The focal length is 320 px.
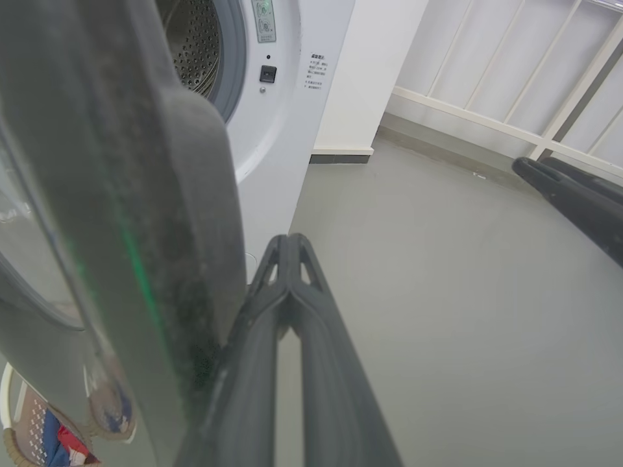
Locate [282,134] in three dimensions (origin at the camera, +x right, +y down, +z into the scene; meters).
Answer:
(-0.046, -0.156, 0.500)

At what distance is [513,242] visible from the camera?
1240 millimetres

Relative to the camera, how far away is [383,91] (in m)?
1.272

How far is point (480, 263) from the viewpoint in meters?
1.087

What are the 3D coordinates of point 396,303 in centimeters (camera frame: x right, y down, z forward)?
(22.1, 18.4, 85.5)

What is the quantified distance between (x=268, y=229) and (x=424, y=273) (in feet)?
1.828

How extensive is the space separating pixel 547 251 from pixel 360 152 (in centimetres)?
82.5

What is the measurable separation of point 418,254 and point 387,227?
0.465ft

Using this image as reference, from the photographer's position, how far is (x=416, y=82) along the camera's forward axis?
6.007 ft

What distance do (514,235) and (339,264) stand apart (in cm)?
81.0

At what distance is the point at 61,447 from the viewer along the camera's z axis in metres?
0.385

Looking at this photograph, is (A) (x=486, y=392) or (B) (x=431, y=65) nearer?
(A) (x=486, y=392)

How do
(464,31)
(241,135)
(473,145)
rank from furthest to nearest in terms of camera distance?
(473,145) → (464,31) → (241,135)

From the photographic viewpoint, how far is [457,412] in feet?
2.168

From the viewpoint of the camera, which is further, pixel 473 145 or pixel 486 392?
pixel 473 145

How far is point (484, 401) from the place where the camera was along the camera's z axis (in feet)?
2.297

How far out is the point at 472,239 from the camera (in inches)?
46.92

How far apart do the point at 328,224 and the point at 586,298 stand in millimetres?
903

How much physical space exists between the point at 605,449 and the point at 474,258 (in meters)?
0.569

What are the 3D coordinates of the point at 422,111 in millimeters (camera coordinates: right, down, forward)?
(666, -733, 1923)

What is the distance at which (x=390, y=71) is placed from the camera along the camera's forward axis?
1.229 metres

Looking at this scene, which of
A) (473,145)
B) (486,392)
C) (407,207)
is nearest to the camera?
(486,392)

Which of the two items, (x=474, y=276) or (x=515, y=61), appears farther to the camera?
(x=515, y=61)
